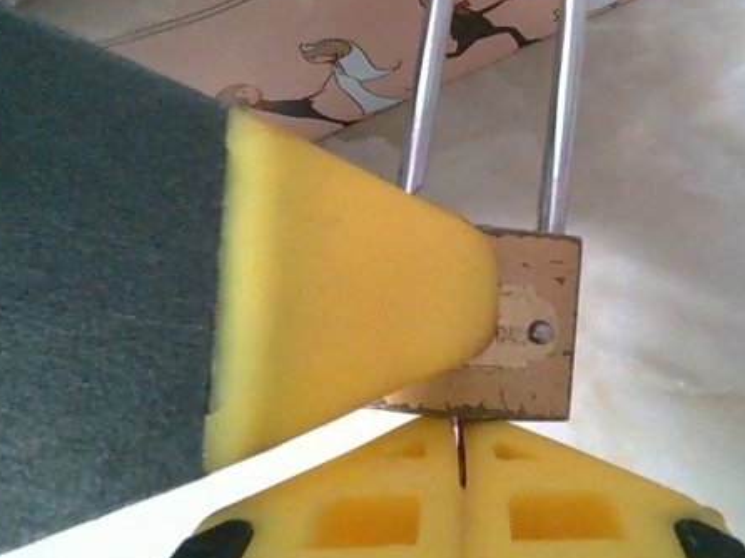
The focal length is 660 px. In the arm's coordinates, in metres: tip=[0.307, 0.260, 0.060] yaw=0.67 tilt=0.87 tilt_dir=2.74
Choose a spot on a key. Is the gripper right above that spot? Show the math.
Key: pixel (461, 438)
Spot straight below the gripper: (460, 450)
Error right in the image ~ 0.007 m
Error up in the image ~ 0.002 m
Image right, in the arm's axes = (cos(yaw), sin(yaw)) = (cos(0.67), sin(0.67)) = (0.784, 0.621)
Image up, in the arm's axes = (-sin(yaw), cos(yaw)) = (-0.621, 0.784)
Move = error right * image right + error up * image up = 0.007 * (0.784, 0.621) + 0.002 * (-0.621, 0.784) = (0.004, 0.006) m
New position = tip + move = (0.307, 0.260) + (0.004, 0.006) = (0.311, 0.266) m
Length of the move = sqrt(0.004**2 + 0.006**2) = 0.007 m
Lined up (within 0.02 m)? 0.007 < 0.02, so yes
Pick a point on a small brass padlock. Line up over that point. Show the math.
Small brass padlock: pixel (532, 336)
Spot straight below the gripper: (460, 450)
Error right in the image ~ 0.013 m
Error up in the image ~ 0.015 m
Image right, in the arm's axes = (cos(yaw), sin(yaw)) = (cos(0.67), sin(0.67)) = (0.784, 0.621)
Image up, in the arm's axes = (-sin(yaw), cos(yaw)) = (-0.621, 0.784)
Move = error right * image right + error up * image up = 0.013 * (0.784, 0.621) + 0.015 * (-0.621, 0.784) = (0.001, 0.020) m
New position = tip + move = (0.307, 0.260) + (0.001, 0.020) = (0.308, 0.280) m
Length of the move = sqrt(0.001**2 + 0.020**2) = 0.02002 m
Already lined up (within 0.02 m)? 0.02002 >= 0.02, so no
